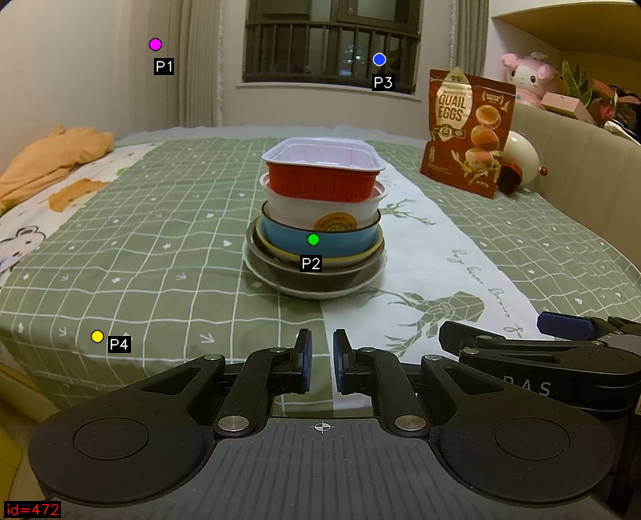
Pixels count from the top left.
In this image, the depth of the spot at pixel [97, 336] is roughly 26.7 centimetres.
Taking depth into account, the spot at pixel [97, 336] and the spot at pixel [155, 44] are 228.2 centimetres apart.
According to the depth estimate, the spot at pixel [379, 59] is 202.2 centimetres from the camera.
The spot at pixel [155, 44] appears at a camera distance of 147.9 centimetres.
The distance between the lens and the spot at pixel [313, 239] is 31.1 centimetres.
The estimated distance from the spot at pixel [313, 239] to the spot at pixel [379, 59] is 245.3 centimetres.
